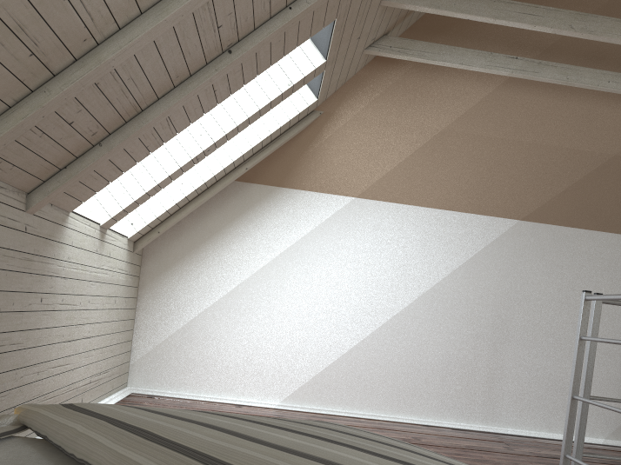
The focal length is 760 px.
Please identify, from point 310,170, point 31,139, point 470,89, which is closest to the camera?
point 31,139

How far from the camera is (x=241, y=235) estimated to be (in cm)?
453

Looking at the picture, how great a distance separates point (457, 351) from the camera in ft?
14.8

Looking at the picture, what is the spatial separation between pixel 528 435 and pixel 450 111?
1.96 meters

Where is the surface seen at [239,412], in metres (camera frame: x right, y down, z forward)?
(-0.39, 0.97, 4.08)

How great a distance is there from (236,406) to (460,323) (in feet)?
4.66

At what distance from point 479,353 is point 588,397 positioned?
138 cm

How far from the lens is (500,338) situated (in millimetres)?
4543

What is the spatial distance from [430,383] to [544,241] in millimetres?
1106

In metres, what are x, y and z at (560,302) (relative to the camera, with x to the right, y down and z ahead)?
(1.52, 0.42, 4.58)

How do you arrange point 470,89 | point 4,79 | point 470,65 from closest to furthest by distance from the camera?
1. point 4,79
2. point 470,65
3. point 470,89

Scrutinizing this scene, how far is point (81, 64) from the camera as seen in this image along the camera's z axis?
1.84 metres

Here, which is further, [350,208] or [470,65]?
[350,208]

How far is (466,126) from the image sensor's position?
433cm

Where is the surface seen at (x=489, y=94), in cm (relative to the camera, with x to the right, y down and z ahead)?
(97, -74, 423)

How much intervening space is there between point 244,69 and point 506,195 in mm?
2253

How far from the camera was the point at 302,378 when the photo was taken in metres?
4.46

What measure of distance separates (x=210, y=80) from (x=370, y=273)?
2279mm

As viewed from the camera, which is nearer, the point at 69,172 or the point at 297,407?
the point at 69,172

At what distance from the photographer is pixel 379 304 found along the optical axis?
453 centimetres

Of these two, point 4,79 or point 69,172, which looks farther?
point 69,172

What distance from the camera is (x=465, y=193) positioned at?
179 inches

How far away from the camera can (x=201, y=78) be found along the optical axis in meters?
2.46
